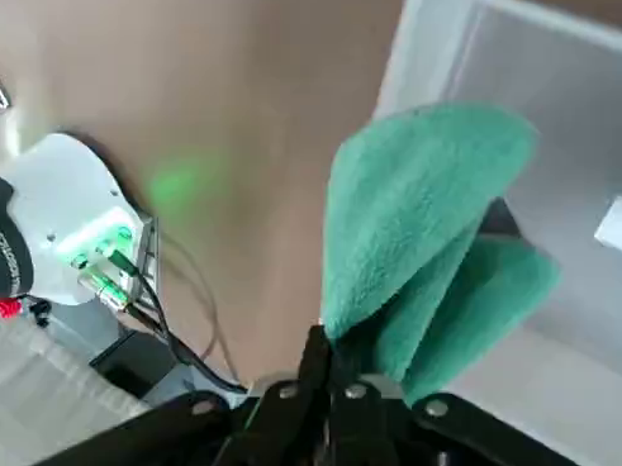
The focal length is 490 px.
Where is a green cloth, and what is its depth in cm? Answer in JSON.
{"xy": [421, 293], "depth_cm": 14.8}
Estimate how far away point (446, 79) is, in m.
0.323
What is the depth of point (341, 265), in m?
0.144
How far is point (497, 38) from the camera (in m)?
0.305
